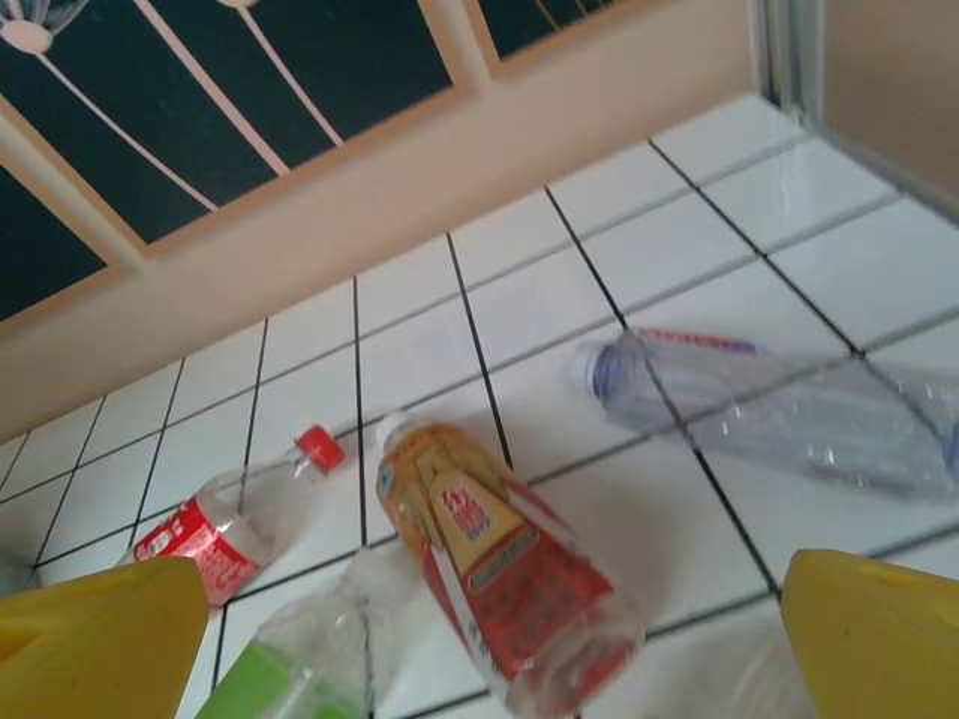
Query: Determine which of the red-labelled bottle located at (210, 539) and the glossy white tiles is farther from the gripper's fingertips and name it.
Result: glossy white tiles
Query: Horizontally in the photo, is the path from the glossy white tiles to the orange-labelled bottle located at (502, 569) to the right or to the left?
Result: left
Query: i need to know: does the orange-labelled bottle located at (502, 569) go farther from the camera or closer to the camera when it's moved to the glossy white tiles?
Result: farther
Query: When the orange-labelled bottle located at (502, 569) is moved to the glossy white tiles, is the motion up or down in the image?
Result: up
